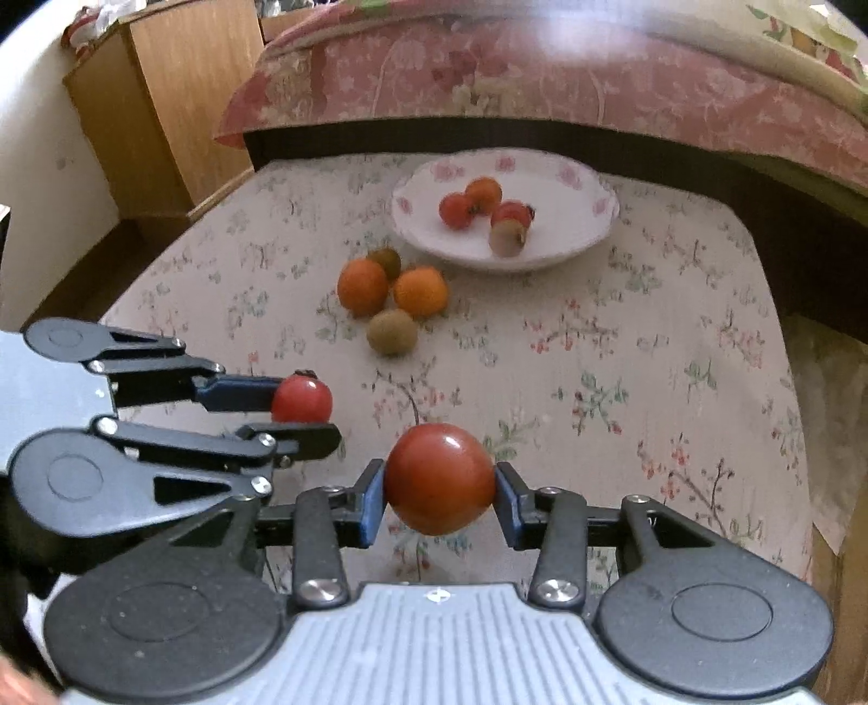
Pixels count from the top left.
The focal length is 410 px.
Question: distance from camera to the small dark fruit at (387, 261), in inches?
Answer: 10.9 inches, roughly.

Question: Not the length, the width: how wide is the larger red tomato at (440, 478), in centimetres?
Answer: roughly 3.7 centimetres

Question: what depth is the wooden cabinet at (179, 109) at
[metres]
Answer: Close to 0.588 metres.

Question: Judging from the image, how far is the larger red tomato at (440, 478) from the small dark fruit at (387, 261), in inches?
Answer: roughly 7.6 inches

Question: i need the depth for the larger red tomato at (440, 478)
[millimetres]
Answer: 126 millimetres.

